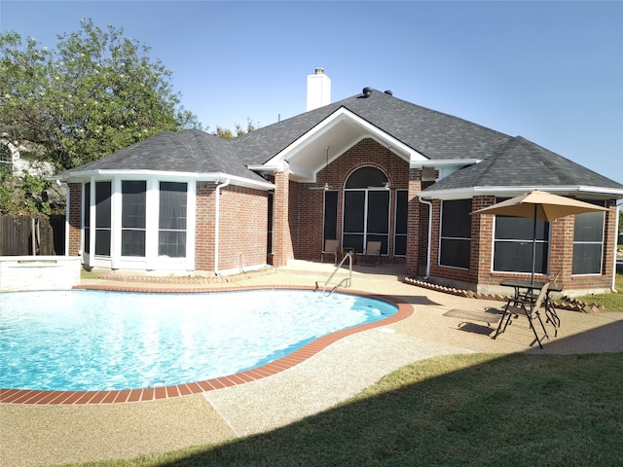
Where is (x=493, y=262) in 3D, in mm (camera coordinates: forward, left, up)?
(11938, -5057, -800)

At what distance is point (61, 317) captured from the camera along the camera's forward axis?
31.6 ft

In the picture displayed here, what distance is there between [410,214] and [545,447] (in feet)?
37.7

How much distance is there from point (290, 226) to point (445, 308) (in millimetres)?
10394

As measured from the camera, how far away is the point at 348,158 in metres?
19.1

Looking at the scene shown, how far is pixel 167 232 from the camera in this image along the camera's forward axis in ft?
44.9

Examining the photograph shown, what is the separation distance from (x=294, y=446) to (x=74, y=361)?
16.3ft

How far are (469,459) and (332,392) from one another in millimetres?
1778

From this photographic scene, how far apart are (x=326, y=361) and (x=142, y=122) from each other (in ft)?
74.5

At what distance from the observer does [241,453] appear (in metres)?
3.46

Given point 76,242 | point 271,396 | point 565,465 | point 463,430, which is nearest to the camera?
point 565,465

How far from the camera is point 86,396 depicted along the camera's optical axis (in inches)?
182

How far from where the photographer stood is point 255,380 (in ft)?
17.1

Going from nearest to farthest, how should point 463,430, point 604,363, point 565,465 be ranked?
1. point 565,465
2. point 463,430
3. point 604,363

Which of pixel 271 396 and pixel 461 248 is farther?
pixel 461 248

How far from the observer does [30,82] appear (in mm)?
20453

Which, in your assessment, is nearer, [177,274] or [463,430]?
[463,430]

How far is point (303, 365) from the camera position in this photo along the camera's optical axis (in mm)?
5789

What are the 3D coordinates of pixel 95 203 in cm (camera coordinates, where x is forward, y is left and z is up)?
(1418, 713, 98)

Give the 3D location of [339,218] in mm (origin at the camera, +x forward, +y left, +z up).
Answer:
(19266, -1247, 678)

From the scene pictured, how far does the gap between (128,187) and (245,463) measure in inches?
476

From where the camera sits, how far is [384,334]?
747cm

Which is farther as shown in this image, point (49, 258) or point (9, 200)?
point (9, 200)
